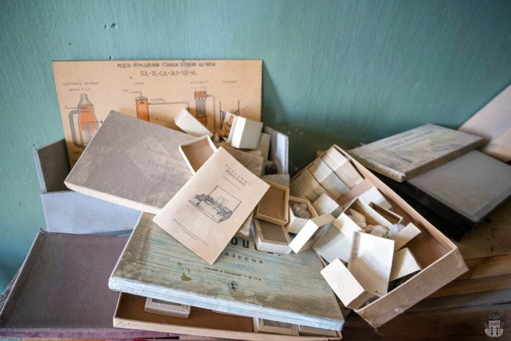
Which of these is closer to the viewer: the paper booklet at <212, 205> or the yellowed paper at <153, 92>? paper booklet
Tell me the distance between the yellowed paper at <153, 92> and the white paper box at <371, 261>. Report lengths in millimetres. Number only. 442
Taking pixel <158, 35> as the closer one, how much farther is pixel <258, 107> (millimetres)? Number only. 85
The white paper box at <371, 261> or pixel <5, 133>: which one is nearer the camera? white paper box at <371, 261>
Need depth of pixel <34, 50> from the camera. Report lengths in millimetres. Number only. 515
